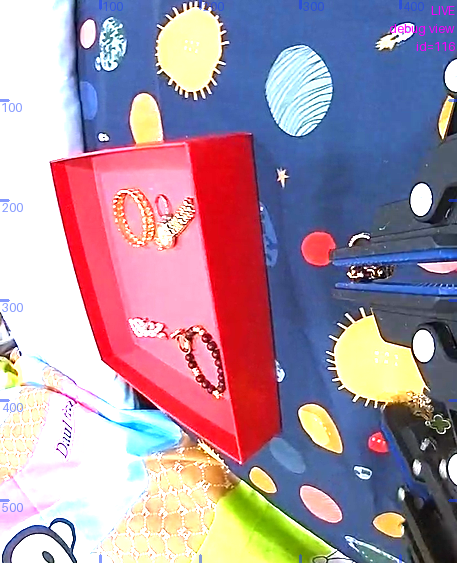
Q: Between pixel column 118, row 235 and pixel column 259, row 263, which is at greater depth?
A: pixel column 118, row 235
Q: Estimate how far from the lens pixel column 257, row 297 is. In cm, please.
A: 26.2
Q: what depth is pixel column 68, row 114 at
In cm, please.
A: 36.5
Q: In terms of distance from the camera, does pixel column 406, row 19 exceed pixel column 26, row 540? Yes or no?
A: no
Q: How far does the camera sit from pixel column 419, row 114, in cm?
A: 15.5
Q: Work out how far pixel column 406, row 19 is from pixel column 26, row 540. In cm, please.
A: 76.3
